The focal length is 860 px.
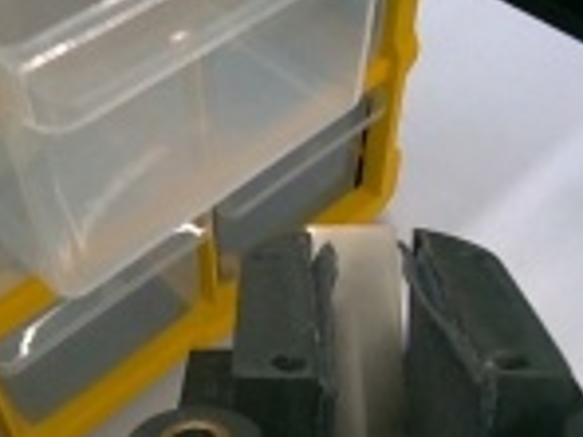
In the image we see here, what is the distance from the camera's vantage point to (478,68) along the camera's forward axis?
0.626m

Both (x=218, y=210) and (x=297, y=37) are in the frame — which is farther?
(x=218, y=210)

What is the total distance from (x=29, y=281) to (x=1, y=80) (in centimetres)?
19.0

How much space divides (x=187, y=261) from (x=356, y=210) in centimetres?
12.2

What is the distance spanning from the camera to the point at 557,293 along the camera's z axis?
0.490m

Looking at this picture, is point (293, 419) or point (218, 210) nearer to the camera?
point (293, 419)

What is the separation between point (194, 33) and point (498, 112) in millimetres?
452

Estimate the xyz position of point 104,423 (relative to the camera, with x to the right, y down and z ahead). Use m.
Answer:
(-0.095, 0.103, 0.425)

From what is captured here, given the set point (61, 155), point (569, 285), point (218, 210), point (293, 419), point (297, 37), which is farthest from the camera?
point (569, 285)

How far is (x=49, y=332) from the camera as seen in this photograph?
1.128ft

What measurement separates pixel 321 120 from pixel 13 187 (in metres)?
0.101

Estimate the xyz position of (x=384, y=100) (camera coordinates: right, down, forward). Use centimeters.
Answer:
(4.8, -6.1, 45.2)

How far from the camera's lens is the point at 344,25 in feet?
0.789

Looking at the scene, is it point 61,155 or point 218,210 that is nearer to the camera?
point 61,155

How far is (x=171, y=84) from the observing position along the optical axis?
0.197 metres

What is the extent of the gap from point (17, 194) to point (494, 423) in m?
0.142

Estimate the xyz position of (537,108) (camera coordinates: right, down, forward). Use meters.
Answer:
(0.170, -0.076, 0.598)

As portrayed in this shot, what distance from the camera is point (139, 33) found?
0.540ft

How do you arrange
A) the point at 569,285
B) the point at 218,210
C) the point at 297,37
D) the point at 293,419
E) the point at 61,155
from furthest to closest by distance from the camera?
the point at 569,285 > the point at 218,210 > the point at 297,37 > the point at 61,155 > the point at 293,419

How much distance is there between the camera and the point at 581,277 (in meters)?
0.499

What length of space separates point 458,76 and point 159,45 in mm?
479

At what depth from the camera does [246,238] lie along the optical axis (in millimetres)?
446

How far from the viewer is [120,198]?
0.205 meters
